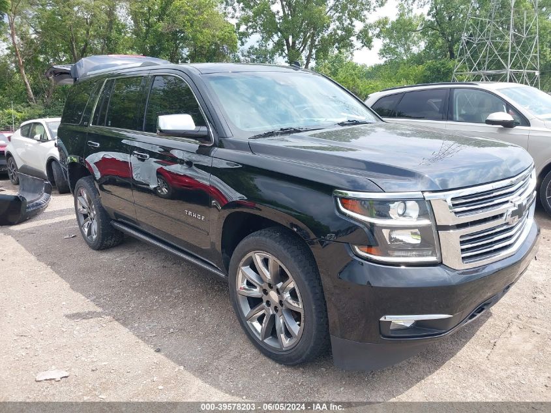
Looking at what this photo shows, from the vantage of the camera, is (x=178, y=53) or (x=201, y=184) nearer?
(x=201, y=184)

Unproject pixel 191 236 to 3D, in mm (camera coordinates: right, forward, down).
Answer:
(-656, 3496, 234)

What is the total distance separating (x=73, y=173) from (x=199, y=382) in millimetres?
3590

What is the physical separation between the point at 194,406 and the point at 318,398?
0.71m

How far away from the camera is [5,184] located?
1095 centimetres

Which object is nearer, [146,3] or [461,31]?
[146,3]

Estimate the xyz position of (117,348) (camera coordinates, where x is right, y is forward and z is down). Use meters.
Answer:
(-1.13, 3.21, 1.02)

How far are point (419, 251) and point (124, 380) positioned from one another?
198cm

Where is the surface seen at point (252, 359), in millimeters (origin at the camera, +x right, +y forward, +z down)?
(-153, 3006, 1023)

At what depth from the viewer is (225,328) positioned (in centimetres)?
343

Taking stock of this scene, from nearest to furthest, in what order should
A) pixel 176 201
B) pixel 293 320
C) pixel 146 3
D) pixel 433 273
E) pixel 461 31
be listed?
pixel 433 273 < pixel 293 320 < pixel 176 201 < pixel 146 3 < pixel 461 31

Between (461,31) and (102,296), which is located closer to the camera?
(102,296)

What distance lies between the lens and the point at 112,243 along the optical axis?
525cm

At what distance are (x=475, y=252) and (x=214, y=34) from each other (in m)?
29.2

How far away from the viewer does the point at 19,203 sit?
21.7 ft

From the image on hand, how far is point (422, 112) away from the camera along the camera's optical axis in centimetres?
702

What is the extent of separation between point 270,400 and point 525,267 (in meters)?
1.77

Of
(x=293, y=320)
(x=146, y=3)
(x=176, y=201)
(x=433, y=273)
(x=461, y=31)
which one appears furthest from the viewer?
(x=461, y=31)

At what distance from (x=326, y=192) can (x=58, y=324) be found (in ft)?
8.34

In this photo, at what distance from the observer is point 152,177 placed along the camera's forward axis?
12.3ft

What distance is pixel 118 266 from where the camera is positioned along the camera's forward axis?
479 cm

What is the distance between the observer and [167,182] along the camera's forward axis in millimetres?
3561

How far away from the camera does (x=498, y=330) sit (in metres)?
3.20
